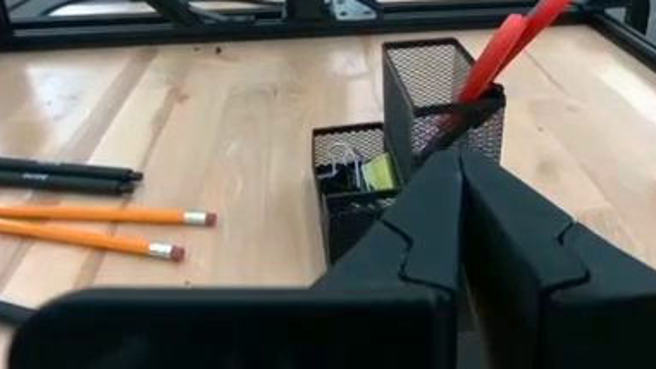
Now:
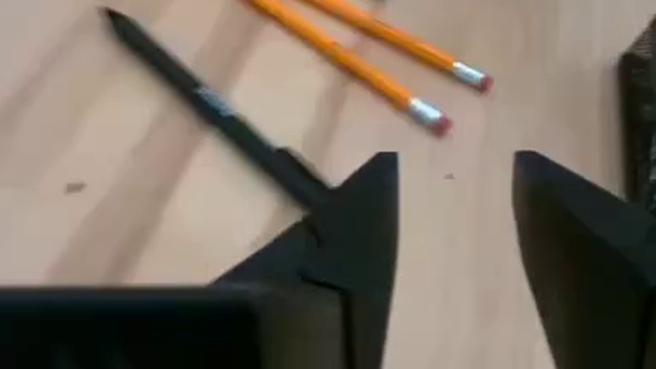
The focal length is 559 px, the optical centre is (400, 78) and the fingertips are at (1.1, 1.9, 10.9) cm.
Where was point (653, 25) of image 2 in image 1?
[313, 138]
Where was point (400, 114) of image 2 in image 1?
[145, 259]
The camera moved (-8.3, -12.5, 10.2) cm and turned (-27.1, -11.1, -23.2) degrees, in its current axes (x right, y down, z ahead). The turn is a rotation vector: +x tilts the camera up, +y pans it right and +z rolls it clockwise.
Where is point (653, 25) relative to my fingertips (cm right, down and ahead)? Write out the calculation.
In image 1: (313, 138)
Lens distortion: small
Without the rotation = (313, 138) rotated by (27.1, 11.1, 23.2) degrees = (457, -149)
Shift in x = 457 - 653 = -196 px
Pixels from centre = 457 - 400 = 57 px
Depth = (focal length × move right - pixels from centre × move ahead) / shift = (559 × (-8.3) - 57 × 10.2) / (-196) = (-4639.7 - 581.4) / (-196) = -5221.1 / (-196) = 26.6 cm
Right of the camera = (x - centre x) × depth / focal length = (653 - 400) × 26.6 / 559 = 12.0 cm
Down from the camera = (y - centre y) × depth / focal length = (25 - 78) × 26.6 / 559 = -2.5 cm
From the fingertips = (right, down, depth) - fingertips = (12.0, -2.5, 26.6) - (1.1, 1.9, 10.9) = (10.9, -4.4, 15.7) cm
Between the fingers? no
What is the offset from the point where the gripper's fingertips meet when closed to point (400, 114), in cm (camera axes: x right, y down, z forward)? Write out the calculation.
In image 1: (145, 259)
Lens distortion: small
Without the rotation = (145, 259) rotated by (27.1, 11.1, 23.2) degrees = (271, -95)
Shift in y = -95 - 114 = -209 px
Pixels from centre = -95 - 78 = -173 px
Depth = (focal length × move down - pixels from centre × move ahead) / shift = (559 × (-12.5) - (-173) × 10.2) / (-209) = (-6987.5 - (-1764.6)) / (-209) = -5222.9 / (-209) = 25.0 cm
Right of the camera = (x - centre x) × depth / focal length = (400 - 400) × 25.0 / 559 = 0.0 cm
Down from the camera = (y - centre y) × depth / focal length = (114 - 78) × 25.0 / 559 = 1.6 cm
From the fingertips = (right, down, depth) - fingertips = (0.0, 1.6, 25.0) - (1.1, 1.9, 10.9) = (-1.1, -0.3, 14.1) cm
Between the fingers? no
